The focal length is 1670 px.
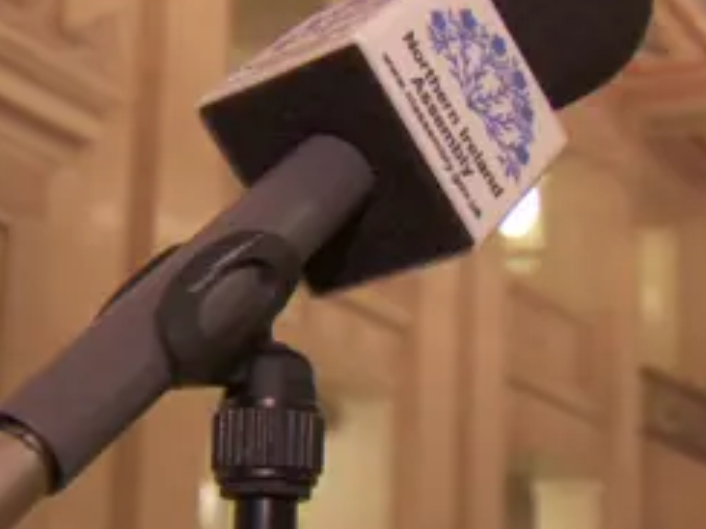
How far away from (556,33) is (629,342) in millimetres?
13657

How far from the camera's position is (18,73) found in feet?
25.7

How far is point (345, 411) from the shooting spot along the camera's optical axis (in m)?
11.3

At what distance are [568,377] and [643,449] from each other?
175 centimetres

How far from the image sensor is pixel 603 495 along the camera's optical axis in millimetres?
14854

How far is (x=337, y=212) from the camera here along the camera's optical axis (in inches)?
66.9

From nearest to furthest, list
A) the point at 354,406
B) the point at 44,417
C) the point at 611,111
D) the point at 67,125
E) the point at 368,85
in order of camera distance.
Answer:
the point at 44,417, the point at 368,85, the point at 67,125, the point at 354,406, the point at 611,111

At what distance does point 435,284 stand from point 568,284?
369 cm

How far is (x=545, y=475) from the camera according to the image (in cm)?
1488

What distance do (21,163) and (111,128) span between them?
70 cm

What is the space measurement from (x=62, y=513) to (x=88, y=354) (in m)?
6.60

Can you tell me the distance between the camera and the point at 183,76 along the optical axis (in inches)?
353

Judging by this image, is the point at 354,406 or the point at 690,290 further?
the point at 690,290

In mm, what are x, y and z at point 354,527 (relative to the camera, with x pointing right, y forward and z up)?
(12, 11058, -1733)

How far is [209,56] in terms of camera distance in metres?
9.22

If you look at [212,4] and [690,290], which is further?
[690,290]

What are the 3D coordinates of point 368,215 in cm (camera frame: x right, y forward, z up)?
(2, 182, 5)

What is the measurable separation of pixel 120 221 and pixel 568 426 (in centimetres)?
672

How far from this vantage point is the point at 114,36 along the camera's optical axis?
856 cm

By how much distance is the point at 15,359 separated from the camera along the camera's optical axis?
7.73 m

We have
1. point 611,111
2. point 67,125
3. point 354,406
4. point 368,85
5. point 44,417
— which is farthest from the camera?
point 611,111

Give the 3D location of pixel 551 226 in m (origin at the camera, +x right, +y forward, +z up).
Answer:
(1.86, 15.63, 0.36)

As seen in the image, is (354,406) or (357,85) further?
(354,406)
